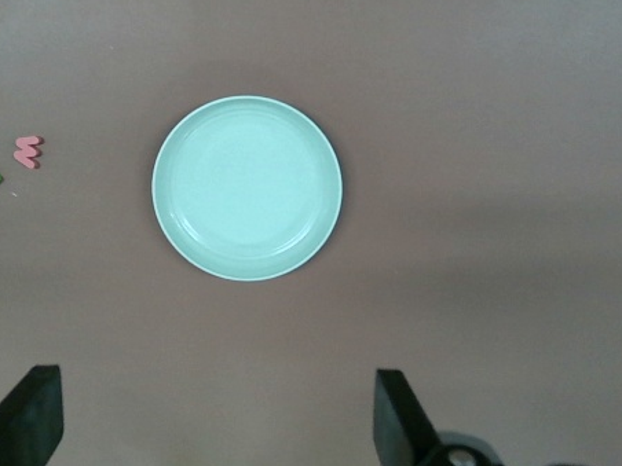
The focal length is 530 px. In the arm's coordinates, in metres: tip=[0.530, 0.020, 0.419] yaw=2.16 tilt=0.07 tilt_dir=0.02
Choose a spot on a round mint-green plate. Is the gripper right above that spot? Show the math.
Round mint-green plate: at (247, 189)
Spot straight below the gripper: (259, 174)
Error right in the picture ≈ -0.014 m
Error up in the picture ≈ -0.016 m
Picture right, in the arm's axes = (cos(yaw), sin(yaw)) = (cos(2.16), sin(2.16)) = (-0.556, 0.831)
Picture up, in the arm's axes = (-sin(yaw), cos(yaw)) = (-0.831, -0.556)
Move = error right * picture right + error up * picture up = -0.014 * (-0.556, 0.831) + (-0.016) * (-0.831, -0.556) = (0.021, -0.003) m
New position = tip + move = (0.530, 0.020) + (0.021, -0.003) = (0.551, 0.017) m
Distance to move = sqrt(0.021^2 + (-0.003)^2) = 0.021 m
Lined up (within 0.02 m)? 0.021 >= 0.02, so no
